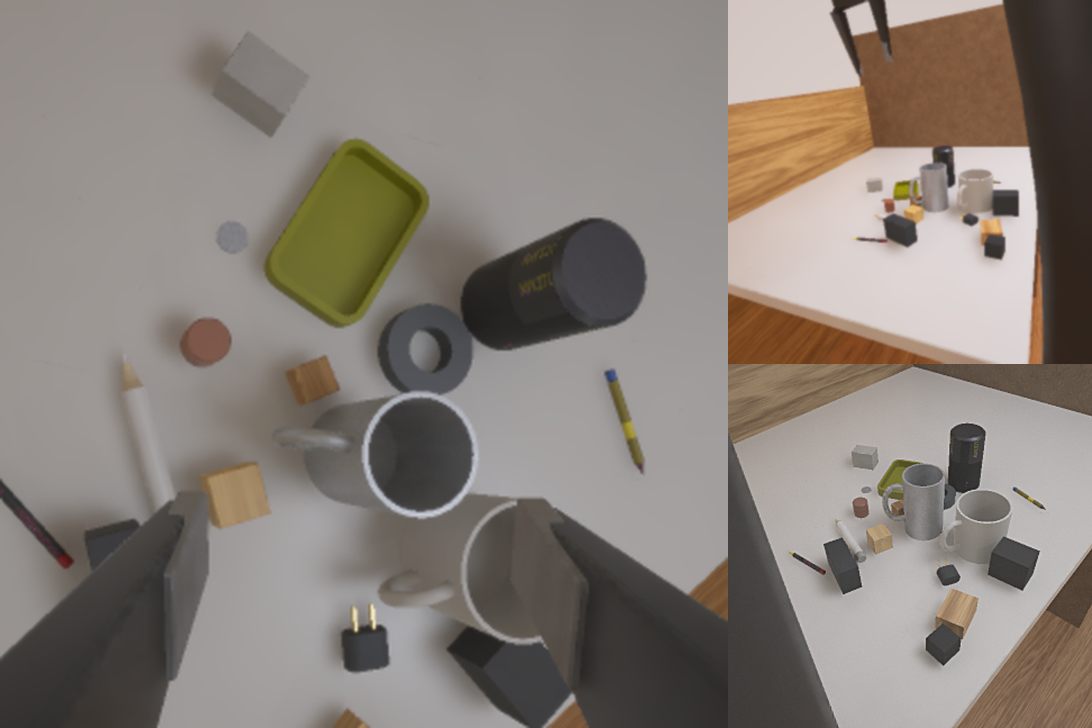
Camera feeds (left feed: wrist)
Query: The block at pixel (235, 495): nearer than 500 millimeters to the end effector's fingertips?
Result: Yes.
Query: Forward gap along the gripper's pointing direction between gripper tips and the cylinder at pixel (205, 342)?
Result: 334 millimeters.
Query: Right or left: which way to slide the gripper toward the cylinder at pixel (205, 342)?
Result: Left.
